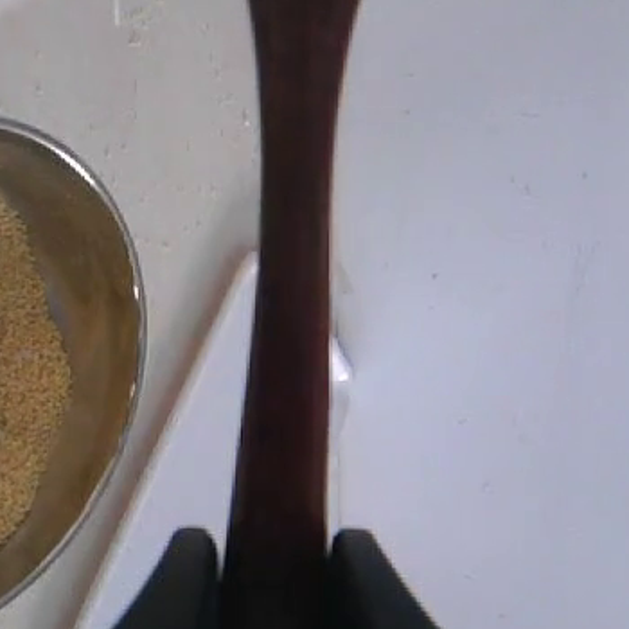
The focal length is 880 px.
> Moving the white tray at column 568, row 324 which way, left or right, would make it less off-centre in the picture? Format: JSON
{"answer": "left"}
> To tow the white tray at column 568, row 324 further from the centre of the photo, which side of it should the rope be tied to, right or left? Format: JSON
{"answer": "right"}
